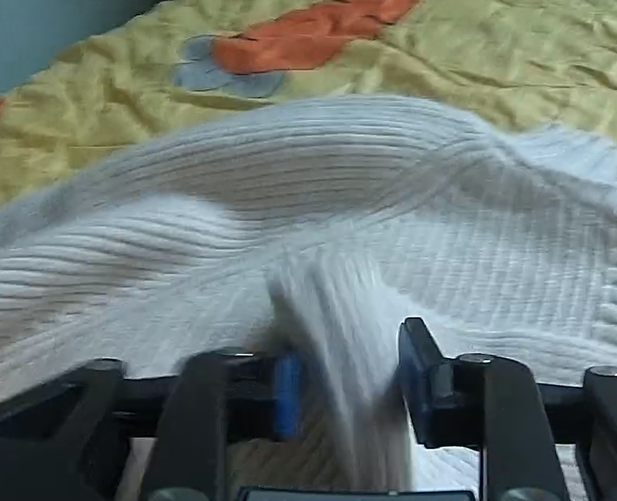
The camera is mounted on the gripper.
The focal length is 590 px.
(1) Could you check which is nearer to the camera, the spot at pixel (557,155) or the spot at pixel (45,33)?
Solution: the spot at pixel (557,155)
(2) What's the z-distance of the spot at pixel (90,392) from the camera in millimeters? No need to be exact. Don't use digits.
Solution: eighty-five millimetres
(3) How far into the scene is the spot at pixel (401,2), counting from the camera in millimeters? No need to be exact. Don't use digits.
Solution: four hundred twenty-eight millimetres
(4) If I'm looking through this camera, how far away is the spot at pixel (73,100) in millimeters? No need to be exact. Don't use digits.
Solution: three hundred sixty millimetres
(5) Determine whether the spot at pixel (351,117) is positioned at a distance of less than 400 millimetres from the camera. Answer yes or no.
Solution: yes
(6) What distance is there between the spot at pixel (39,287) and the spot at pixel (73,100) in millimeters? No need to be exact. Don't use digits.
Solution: two hundred millimetres
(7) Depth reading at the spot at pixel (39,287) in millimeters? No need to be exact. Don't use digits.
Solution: two hundred two millimetres
